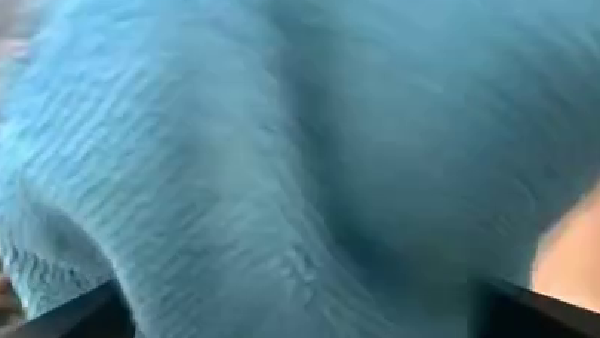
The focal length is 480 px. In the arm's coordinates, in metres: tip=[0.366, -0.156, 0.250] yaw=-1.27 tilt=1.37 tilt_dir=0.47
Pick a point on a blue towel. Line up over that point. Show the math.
Blue towel: pixel (307, 128)
Going straight down, the gripper lands at: (301, 307)
Gap right in the image ≈ 0.027 m
Gap up in the image ≈ -0.001 m
Image right, in the arm's axes = (cos(yaw), sin(yaw)) = (cos(-1.27), sin(-1.27)) = (0.296, -0.955)
Image up, in the arm's axes = (-sin(yaw), cos(yaw)) = (0.955, 0.296)
Move = gap right × image right + gap up × image up = 0.027 × (0.296, -0.955) + (-0.001) × (0.955, 0.296) = (0.007, -0.026) m
New position = tip + move = (0.366, -0.156) + (0.007, -0.026) = (0.373, -0.182) m
Distance to move = √(0.007² + (-0.026)²) = 0.027 m
Already lined up (within 0.02 m)? 0.027 ≥ 0.02, so no
